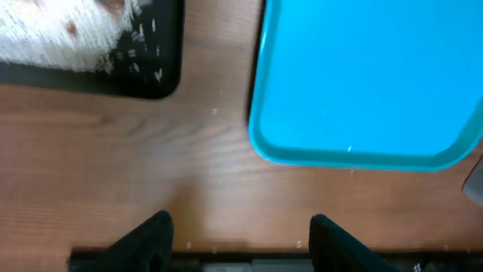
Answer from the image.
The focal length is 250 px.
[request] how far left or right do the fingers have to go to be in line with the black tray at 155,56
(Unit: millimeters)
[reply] 83 millimeters left
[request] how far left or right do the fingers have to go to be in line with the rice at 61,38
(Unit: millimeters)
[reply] 161 millimeters left
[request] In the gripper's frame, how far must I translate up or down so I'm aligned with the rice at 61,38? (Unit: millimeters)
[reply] 56 millimeters up
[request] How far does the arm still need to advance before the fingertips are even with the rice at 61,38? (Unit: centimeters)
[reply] roughly 16.1 centimeters
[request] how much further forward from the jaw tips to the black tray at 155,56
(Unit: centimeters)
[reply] roughly 17.3 centimeters
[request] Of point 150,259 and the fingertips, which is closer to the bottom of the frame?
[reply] point 150,259
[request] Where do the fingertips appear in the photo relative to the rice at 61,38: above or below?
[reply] below
